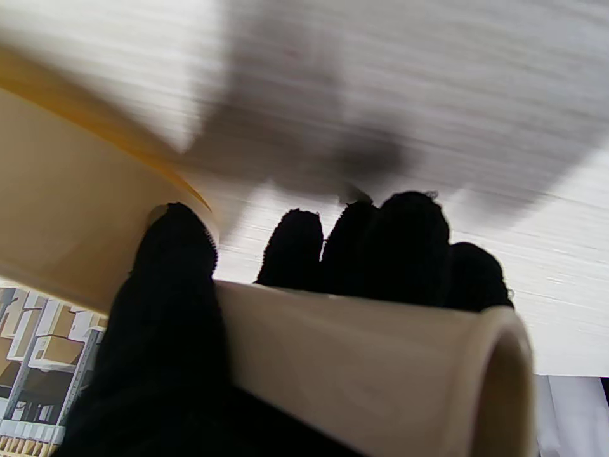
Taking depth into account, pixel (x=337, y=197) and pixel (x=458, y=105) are 6.1 cm apart.
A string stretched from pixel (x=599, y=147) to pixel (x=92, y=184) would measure 13.6 cm.
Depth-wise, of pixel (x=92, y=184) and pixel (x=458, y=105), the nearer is pixel (x=458, y=105).
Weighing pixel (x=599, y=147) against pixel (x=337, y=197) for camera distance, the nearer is pixel (x=599, y=147).
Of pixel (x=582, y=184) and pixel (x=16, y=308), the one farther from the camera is pixel (x=16, y=308).
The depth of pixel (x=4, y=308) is 73.0 cm.
